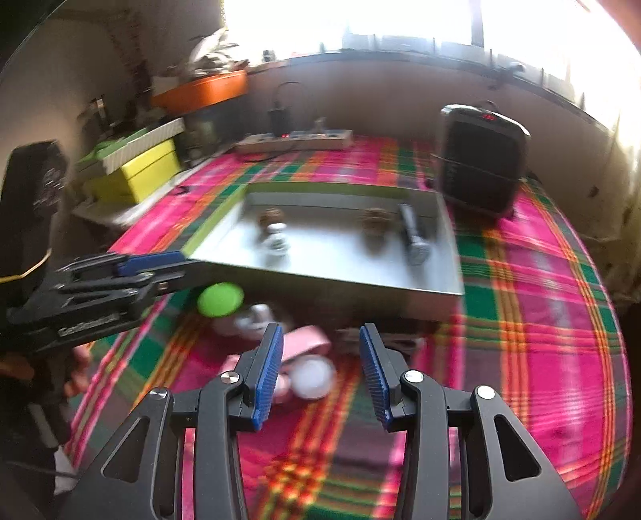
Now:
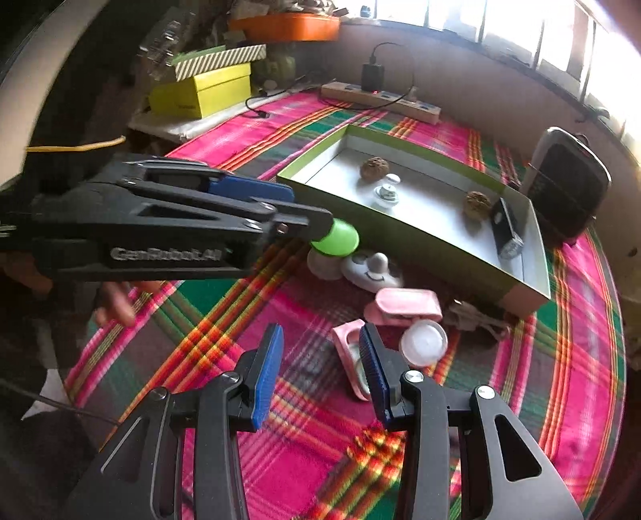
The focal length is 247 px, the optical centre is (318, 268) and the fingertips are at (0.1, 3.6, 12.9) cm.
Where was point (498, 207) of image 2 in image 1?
[399, 215]
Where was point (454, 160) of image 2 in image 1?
[353, 183]
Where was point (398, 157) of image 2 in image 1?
[297, 199]
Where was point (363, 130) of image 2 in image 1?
[262, 183]
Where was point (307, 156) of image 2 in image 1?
[207, 227]
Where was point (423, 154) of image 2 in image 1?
[319, 189]
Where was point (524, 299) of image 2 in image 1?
[431, 304]
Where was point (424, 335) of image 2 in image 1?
[306, 371]
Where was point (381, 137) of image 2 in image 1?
[278, 186]
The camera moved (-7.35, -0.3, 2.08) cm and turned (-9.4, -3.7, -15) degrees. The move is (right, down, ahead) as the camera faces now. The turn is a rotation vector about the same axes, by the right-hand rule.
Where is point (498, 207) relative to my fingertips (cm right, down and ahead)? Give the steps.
In image 1: (399, 215)
Lens distortion: too large to triangulate
Depth ≈ 20.4 cm
Right of the camera ≈ 19.0 cm
Down from the camera ≈ -6.4 cm
Offset = (right, down, depth) - fingertips = (19.0, -6.4, 20.4) - (0.1, 3.6, 12.9) = (18.9, -10.0, 7.5) cm
If I closed now, would that point be between the fingertips? no
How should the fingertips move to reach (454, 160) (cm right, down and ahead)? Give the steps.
In image 1: (353, 183)
Lens distortion: too large to triangulate
Depth ≈ 22.6 cm
Right of the camera ≈ 15.1 cm
Down from the camera ≈ -12.1 cm
Offset = (right, down, depth) - fingertips = (15.1, -12.1, 22.6) - (0.1, 3.6, 12.9) = (15.0, -15.7, 9.7) cm
If I closed now, would that point be between the fingertips? no
